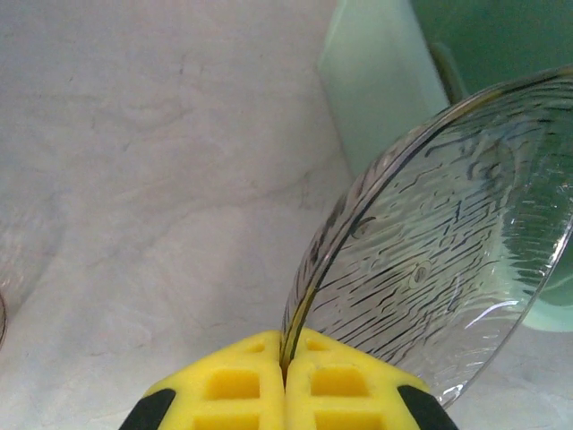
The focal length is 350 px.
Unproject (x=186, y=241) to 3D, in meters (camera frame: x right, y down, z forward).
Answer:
(-0.097, 0.026, 0.359)

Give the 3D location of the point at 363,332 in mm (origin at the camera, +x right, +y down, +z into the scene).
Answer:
(31, 44, 132)

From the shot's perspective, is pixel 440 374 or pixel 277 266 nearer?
pixel 440 374

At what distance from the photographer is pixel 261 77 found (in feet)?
1.383

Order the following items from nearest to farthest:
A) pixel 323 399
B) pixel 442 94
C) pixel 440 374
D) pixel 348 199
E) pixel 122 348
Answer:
pixel 323 399
pixel 348 199
pixel 440 374
pixel 442 94
pixel 122 348

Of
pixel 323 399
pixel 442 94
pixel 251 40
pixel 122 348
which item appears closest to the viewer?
pixel 323 399

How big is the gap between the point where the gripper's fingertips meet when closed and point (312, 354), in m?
0.019

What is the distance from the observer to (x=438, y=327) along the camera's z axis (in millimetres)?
154

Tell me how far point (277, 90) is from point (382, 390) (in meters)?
0.403

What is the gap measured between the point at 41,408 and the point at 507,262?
37.0 centimetres

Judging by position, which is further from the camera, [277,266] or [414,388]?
[277,266]

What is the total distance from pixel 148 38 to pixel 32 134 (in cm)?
16.6

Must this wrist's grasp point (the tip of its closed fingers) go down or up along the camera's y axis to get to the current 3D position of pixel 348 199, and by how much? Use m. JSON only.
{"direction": "up", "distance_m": 0.039}

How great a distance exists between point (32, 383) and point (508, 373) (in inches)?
18.89

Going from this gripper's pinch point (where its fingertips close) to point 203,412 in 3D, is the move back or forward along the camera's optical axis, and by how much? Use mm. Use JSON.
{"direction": "back", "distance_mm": 35}

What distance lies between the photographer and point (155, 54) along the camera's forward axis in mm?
403

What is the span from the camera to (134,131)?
14.81 inches

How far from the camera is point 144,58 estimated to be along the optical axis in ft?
1.307

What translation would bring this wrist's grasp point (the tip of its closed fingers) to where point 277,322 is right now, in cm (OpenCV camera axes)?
(-0.4, 7.3, 26.2)

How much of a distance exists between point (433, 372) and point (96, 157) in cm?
35.6

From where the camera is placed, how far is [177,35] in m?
0.414

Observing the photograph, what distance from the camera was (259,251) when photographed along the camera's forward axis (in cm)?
37.0

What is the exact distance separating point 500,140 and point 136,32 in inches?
16.49

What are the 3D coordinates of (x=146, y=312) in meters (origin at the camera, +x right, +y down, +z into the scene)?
(-0.129, 0.092, 0.336)

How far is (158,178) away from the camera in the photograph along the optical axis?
0.369 metres

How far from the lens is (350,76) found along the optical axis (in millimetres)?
348
